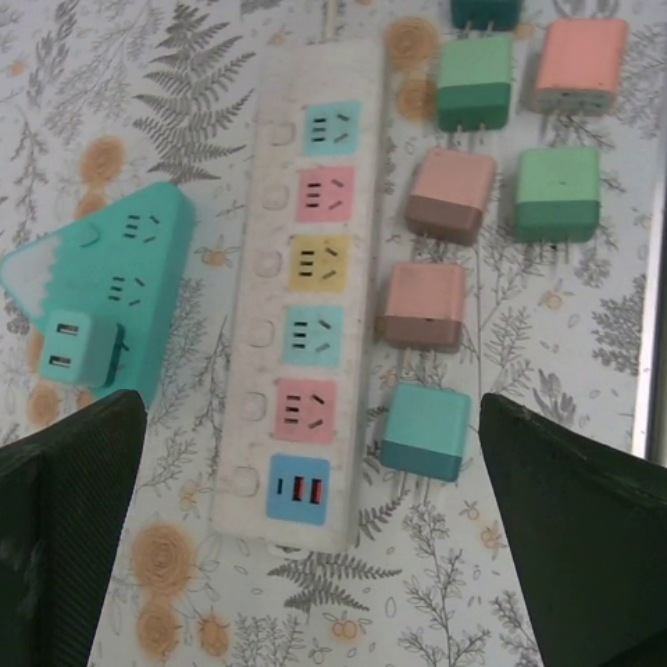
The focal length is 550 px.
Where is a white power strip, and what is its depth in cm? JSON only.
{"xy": [289, 462], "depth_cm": 29.7}
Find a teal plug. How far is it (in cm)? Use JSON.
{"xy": [425, 434], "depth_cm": 28.1}
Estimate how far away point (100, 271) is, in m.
0.349
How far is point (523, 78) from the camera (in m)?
0.326
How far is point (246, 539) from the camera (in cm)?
32.8
